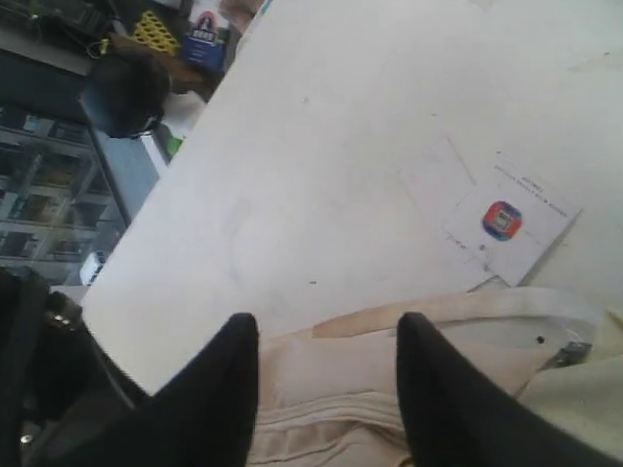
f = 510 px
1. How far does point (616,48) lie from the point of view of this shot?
30.3 cm
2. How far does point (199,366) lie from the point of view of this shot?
9.3 cm
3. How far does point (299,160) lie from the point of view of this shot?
48.8 cm
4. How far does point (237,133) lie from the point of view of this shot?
56.2 cm
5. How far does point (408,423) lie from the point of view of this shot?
11.0 cm
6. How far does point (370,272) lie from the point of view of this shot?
41.4 cm
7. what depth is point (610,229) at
29.7 cm
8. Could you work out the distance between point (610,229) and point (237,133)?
38.2 cm
